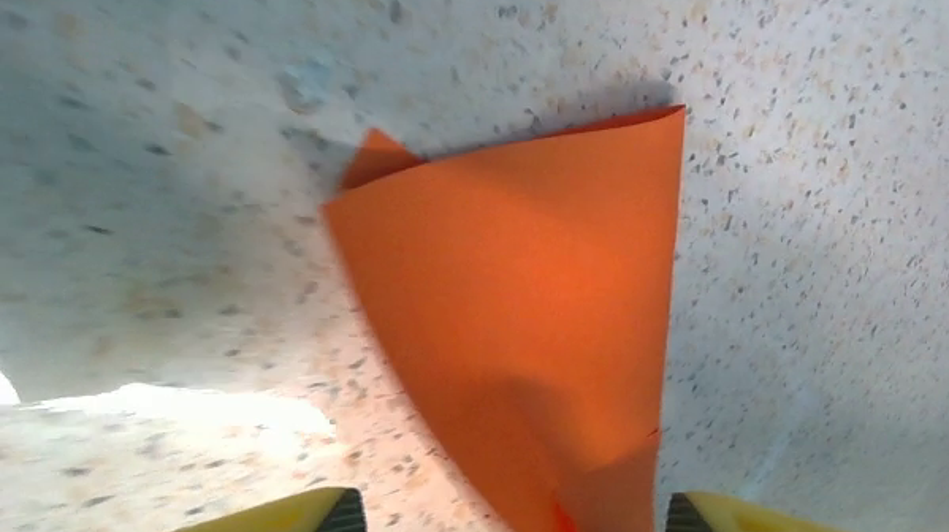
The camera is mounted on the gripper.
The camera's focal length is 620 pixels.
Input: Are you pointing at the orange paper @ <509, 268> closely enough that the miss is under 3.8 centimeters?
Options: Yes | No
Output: Yes
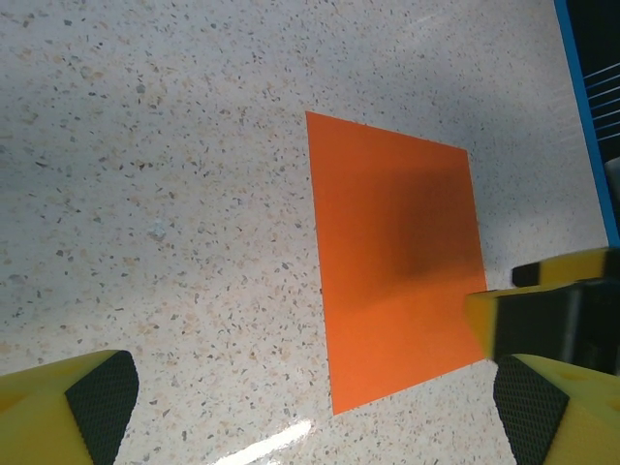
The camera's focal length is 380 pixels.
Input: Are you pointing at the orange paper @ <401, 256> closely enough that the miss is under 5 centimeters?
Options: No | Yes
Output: No
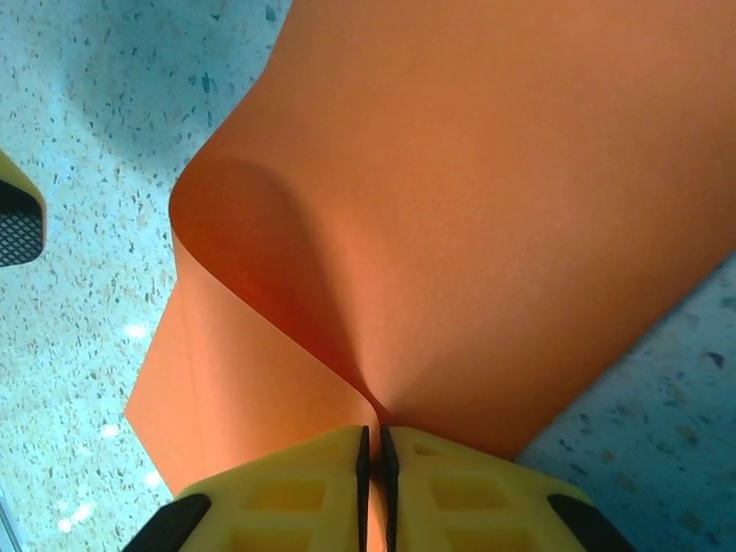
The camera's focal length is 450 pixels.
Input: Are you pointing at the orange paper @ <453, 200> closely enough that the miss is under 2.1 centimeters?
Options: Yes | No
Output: No
